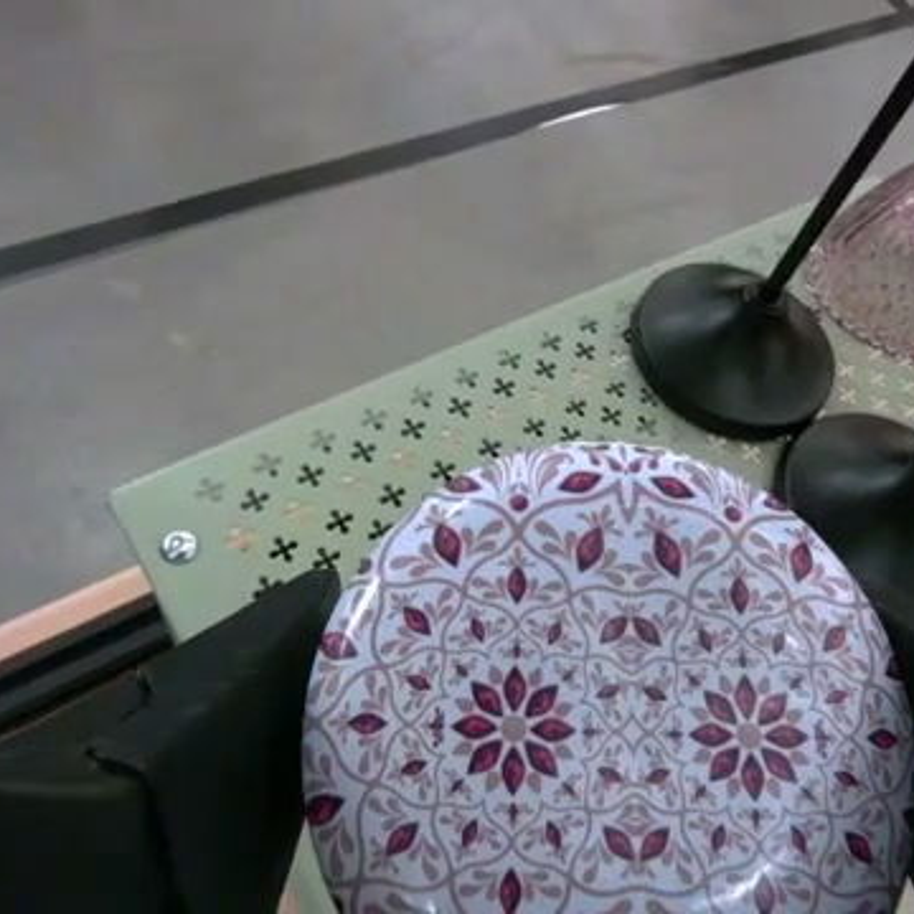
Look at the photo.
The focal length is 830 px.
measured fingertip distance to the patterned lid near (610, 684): 3.0 centimetres
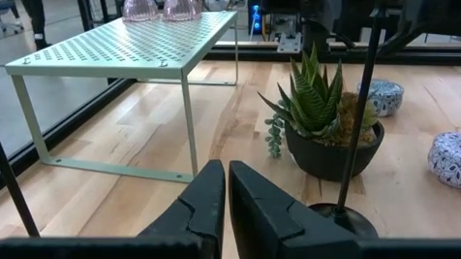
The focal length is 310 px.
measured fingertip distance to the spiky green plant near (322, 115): 25.1 centimetres
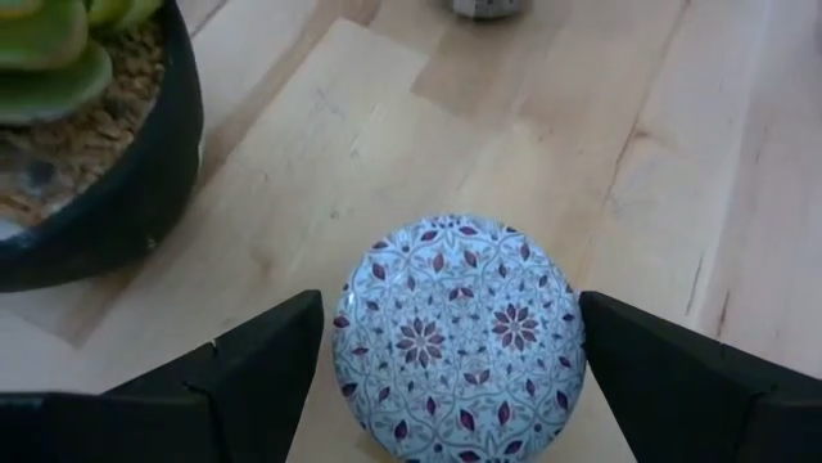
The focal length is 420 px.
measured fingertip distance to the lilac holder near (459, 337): 1.0 centimetres
